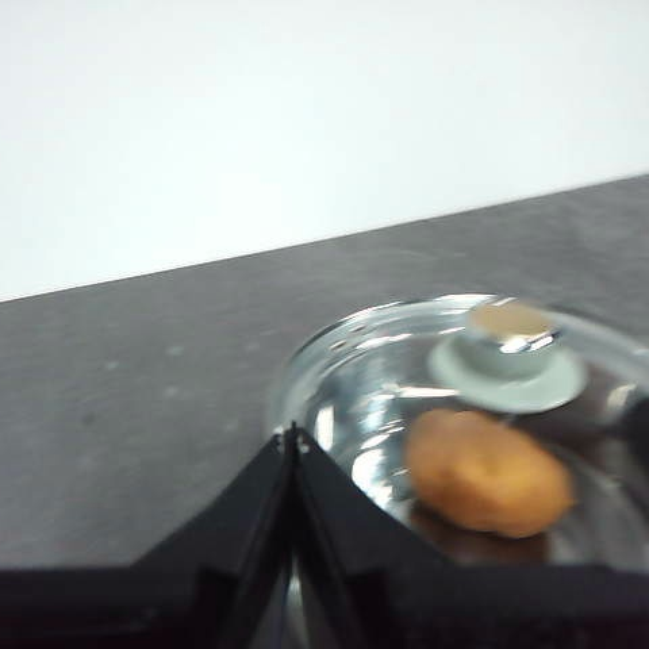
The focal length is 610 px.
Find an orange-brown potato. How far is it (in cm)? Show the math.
Position in the image: (484, 473)
Edge pixels: (464, 526), (509, 428)
Span in pixels = sqrt((509 - 464)^2 + (526 - 428)^2) = 108 px
True span ≈ 6.3 cm
Distance = focal length * true span / span in pixels = 610 * 6.3 / 108 = 35.6 cm
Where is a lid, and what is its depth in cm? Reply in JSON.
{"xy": [613, 402], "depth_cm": 37.6}
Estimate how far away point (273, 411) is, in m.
0.33
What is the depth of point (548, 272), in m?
0.71
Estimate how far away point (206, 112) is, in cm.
72.8
